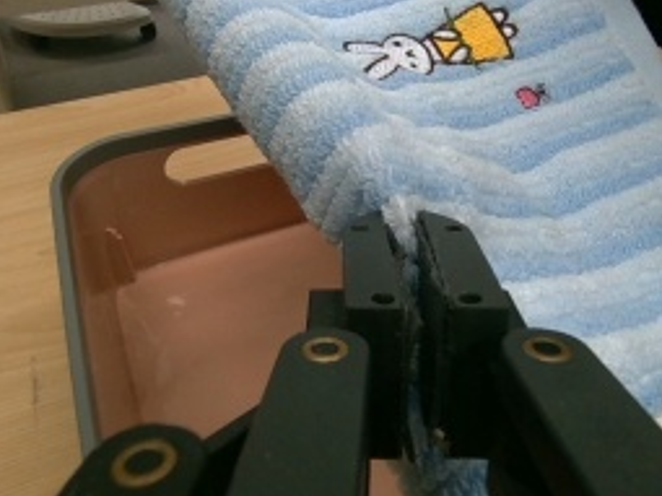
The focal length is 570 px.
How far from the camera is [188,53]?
1768 millimetres

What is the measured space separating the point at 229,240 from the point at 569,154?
0.752 ft

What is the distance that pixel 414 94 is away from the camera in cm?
17.6

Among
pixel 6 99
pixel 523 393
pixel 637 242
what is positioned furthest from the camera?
pixel 6 99

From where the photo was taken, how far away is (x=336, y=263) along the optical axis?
13.75 inches

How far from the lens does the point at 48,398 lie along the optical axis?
0.926 ft

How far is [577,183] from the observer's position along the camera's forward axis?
0.571 feet

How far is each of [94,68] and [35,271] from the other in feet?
5.040

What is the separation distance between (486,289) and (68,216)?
226mm

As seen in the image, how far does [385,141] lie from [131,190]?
0.711 ft

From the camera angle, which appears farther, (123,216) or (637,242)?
(123,216)

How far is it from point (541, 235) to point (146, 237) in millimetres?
236

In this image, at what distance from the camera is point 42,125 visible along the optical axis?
454mm

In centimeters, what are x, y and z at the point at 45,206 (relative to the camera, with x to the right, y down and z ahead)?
(-19.3, -2.8, 38.4)

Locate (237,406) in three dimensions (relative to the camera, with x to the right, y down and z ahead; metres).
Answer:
(-0.046, 0.077, 0.280)

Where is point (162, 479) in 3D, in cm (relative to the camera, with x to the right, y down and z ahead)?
(-1.6, 2.2, 5.4)

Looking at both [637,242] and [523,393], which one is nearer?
[523,393]

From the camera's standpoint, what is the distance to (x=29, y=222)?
37.2cm

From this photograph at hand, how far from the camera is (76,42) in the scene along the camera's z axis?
178.4 cm

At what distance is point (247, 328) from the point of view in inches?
12.35

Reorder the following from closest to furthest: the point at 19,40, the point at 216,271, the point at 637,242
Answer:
the point at 637,242
the point at 216,271
the point at 19,40

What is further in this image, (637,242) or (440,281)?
(637,242)

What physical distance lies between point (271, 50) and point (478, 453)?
0.109m
